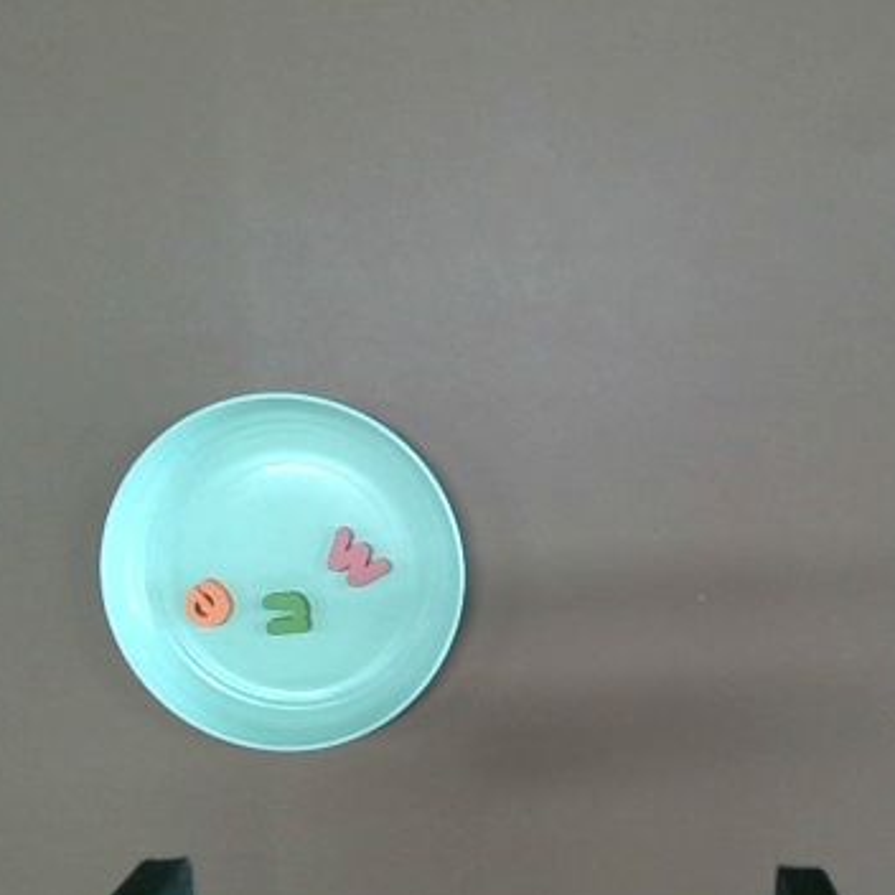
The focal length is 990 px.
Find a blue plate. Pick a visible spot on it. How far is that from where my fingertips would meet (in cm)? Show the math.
Where the fingertips would meet: at (493, 885), depth ≈ 16.4 cm
Blue plate: at (283, 568), depth ≈ 55.5 cm
Forward = object depth − fingertip depth = 55.5 − 16.4 = 39.1 cm
Right of the fingertips ≈ -14.4 cm
Down from the fingertips ≈ -3.7 cm
Distance = √(forward² + right² + down²) = √(39.1² + (-14.4)² + (-3.7)²) = 41.8 cm
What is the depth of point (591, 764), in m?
0.572
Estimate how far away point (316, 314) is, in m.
0.543
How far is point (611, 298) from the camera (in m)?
0.542
